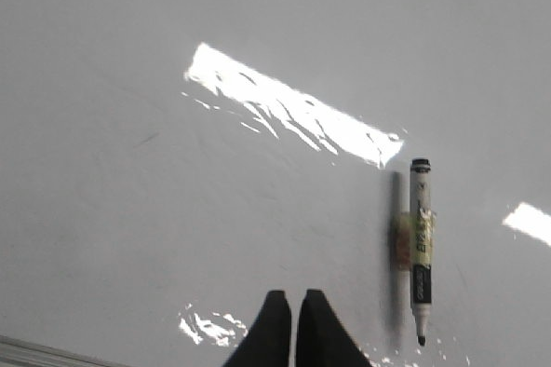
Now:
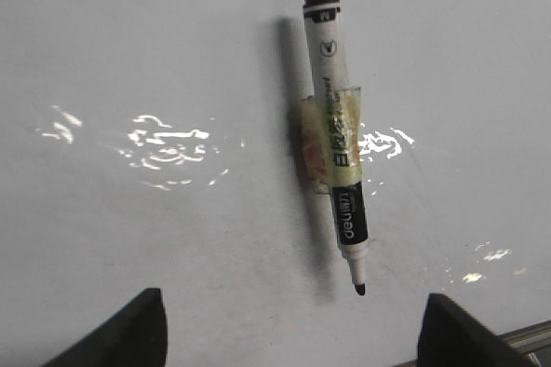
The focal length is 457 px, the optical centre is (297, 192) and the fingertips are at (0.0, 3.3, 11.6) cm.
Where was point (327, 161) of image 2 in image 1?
[412, 248]
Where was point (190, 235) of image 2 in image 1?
[325, 269]
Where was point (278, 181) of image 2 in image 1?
[378, 258]
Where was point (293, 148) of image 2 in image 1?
[390, 242]
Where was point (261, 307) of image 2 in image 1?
[353, 336]
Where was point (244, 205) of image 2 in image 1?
[357, 264]
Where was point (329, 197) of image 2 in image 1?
[409, 272]
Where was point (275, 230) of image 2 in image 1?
[371, 288]
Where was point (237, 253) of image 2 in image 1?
[347, 294]
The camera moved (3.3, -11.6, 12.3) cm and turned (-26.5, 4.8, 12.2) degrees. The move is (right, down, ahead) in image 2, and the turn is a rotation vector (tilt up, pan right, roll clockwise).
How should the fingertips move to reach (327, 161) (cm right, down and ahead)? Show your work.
In image 1: (412, 248)
Lens distortion: small
With the camera's turn undone = (412, 248) rotated by (26.5, -4.8, -12.2) degrees = (364, 9)
Parallax in y = 9 - 161 = -152 px
Pixels from centre = 9 - 192 = -183 px
Depth = (focal length * move down - pixels from centre * move ahead) / parallax = (457 * (-11.6) - (-183) * 12.3) / (-152) = (-5301.2 - (-2250.9)) / (-152) = -3050.3 / (-152) = 20.1 cm
Right of the camera = (x - centre x) * depth / focal length = (327 - 297) * 20.1 / 457 = 1.3 cm
Down from the camera = (y - centre y) * depth / focal length = (161 - 192) * 20.1 / 457 = -1.4 cm
From the fingertips = (right, down, depth) - fingertips = (1.3, -1.4, 20.1) - (0.0, 3.3, 11.6) = (1.3, -4.7, 8.5) cm
Would closing now pinch that exact spot? no
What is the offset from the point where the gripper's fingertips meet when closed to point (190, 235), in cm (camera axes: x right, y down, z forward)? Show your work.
In image 1: (325, 269)
Lens distortion: small
With the camera's turn undone = (325, 269) rotated by (26.5, -4.8, -12.2) degrees = (279, 51)
Parallax in y = 51 - 235 = -184 px
Pixels from centre = 51 - 192 = -141 px
Depth = (focal length * move down - pixels from centre * move ahead) / parallax = (457 * (-11.6) - (-141) * 12.3) / (-184) = (-5301.2 - (-1734.3)) / (-184) = -3566.9 / (-184) = 19.4 cm
Right of the camera = (x - centre x) * depth / focal length = (190 - 297) * 19.4 / 457 = -4.5 cm
Down from the camera = (y - centre y) * depth / focal length = (235 - 192) * 19.4 / 457 = 1.8 cm
From the fingertips = (right, down, depth) - fingertips = (-4.5, 1.8, 19.4) - (0.0, 3.3, 11.6) = (-4.5, -1.5, 7.8) cm
Would closing now pinch that exact spot? no
